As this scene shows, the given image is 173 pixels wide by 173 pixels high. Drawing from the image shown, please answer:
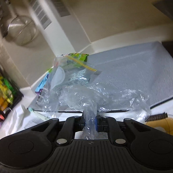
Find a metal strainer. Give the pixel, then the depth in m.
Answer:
(22, 32), 0.347 m

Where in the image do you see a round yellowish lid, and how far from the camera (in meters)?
(168, 126), 0.080 meters

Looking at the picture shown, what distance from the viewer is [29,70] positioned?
42.7 cm

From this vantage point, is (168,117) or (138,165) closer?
(138,165)

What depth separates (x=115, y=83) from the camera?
0.21 m

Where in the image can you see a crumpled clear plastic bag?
(87, 93)

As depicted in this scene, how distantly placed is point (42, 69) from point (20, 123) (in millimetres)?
303

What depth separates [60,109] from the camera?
22.4cm

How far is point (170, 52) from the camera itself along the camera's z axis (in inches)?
7.63

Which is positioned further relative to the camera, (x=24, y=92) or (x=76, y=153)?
(x=24, y=92)

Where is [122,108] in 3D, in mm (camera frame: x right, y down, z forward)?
(51, 31, 134)

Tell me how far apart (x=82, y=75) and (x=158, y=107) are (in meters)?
0.21

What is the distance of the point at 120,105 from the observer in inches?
5.40

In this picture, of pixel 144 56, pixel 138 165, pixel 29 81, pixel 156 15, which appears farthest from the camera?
pixel 29 81

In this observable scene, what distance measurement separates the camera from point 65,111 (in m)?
0.22

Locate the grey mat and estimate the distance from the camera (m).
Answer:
(138, 69), 0.205 m

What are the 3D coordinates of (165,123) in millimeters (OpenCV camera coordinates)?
(95, 45, 86)

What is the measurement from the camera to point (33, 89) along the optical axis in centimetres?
42.8

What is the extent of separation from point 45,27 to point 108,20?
1.047 feet

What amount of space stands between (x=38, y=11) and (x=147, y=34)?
1.804 ft

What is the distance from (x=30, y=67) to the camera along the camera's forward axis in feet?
1.42
